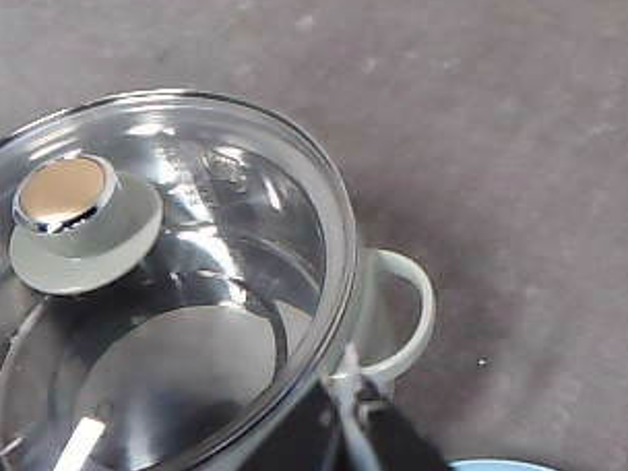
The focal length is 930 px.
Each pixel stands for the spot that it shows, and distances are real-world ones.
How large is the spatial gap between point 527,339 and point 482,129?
17.1cm

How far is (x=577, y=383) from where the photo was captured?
50.7 cm

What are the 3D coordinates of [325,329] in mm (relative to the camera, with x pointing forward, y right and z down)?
(400, 5, 40)

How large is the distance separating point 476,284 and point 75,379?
9.47 inches

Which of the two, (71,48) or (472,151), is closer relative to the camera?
(472,151)

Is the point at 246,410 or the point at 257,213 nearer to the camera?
the point at 246,410

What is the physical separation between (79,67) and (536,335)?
442 millimetres

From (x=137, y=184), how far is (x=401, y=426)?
1.034ft

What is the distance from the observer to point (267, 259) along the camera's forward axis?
0.54 metres

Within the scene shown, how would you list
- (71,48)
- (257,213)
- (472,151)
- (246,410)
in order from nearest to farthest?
(246,410) < (257,213) < (472,151) < (71,48)

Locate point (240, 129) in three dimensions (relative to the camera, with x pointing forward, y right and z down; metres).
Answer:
(0.491, -0.039, -0.056)

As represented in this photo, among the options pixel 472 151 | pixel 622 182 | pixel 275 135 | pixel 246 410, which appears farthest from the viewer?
pixel 472 151

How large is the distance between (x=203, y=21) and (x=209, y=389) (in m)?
0.37

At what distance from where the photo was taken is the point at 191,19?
779 mm

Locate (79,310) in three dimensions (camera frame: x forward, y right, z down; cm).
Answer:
(54.3, -13.5, 4.3)

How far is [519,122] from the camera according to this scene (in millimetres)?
635

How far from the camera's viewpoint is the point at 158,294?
560mm

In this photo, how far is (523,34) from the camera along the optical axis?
0.69 m

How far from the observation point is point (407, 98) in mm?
670

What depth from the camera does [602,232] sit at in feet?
1.85

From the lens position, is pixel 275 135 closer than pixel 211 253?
Yes

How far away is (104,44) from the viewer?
77.8 cm

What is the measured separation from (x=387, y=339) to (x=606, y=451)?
0.457 feet
